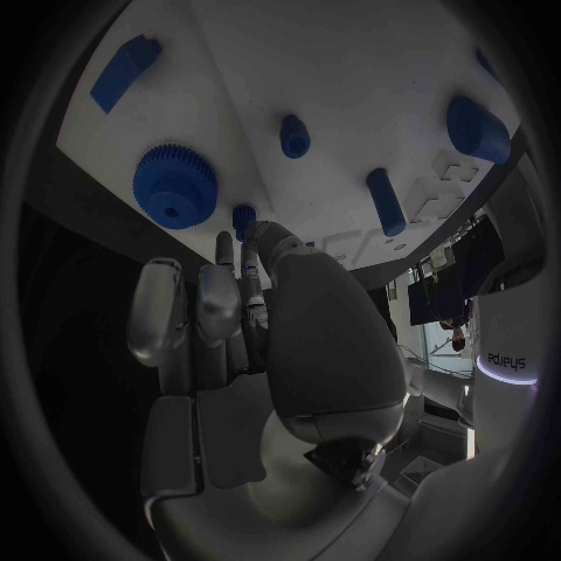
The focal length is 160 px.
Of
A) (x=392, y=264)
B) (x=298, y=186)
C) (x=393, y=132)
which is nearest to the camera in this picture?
(x=393, y=132)

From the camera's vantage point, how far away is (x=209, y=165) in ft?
0.294

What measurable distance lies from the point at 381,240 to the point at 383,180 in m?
0.142

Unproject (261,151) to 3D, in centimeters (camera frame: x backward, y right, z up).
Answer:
(-7.5, -0.8, 5.6)

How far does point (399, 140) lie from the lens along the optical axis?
0.216 ft

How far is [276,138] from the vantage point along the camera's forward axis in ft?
0.227

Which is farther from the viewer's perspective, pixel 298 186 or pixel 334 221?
pixel 334 221

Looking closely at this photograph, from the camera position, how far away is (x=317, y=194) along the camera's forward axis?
112 mm

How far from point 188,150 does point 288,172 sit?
64 mm

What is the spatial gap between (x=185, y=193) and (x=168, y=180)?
0.042ft

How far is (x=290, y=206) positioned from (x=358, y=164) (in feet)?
0.188

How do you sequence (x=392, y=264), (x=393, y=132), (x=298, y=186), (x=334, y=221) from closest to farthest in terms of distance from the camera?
(x=393, y=132)
(x=298, y=186)
(x=334, y=221)
(x=392, y=264)

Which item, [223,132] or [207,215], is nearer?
[223,132]

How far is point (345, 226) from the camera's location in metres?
0.177

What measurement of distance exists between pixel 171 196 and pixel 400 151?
0.491 feet

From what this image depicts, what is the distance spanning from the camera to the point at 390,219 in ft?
0.267

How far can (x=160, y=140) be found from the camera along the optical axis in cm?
6.4

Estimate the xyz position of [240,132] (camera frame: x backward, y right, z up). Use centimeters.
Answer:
(-7.5, -2.1, 6.8)

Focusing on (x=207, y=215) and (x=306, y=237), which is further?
(x=306, y=237)

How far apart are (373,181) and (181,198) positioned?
12.7cm

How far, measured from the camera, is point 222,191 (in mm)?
112

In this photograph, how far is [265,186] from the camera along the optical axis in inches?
3.89

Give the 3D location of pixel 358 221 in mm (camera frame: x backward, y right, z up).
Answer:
(-170, 98, 56)
